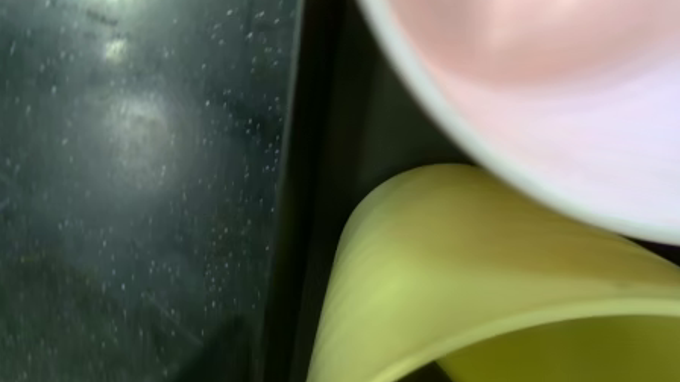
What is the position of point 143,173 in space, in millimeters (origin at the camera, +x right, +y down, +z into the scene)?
(-57, -5, 138)

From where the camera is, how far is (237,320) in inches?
6.15

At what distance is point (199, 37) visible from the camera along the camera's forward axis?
126mm

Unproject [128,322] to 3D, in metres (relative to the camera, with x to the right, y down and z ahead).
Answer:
(-0.070, 0.043, 0.155)

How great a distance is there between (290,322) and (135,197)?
61 millimetres

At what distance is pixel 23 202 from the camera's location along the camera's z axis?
139 mm

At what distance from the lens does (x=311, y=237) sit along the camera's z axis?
5.71 inches

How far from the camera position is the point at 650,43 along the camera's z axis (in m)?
0.121

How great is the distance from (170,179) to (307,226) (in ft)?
0.138

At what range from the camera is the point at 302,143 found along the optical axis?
0.446 feet

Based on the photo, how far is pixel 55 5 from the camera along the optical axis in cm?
12.1

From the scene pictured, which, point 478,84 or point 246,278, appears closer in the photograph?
point 478,84

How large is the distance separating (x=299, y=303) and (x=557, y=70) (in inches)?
3.77

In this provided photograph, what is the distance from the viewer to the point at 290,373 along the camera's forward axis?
161mm

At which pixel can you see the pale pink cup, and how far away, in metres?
(574, 59), 0.123 metres

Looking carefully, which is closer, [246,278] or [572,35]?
[572,35]

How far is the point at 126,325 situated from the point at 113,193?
4.7 cm
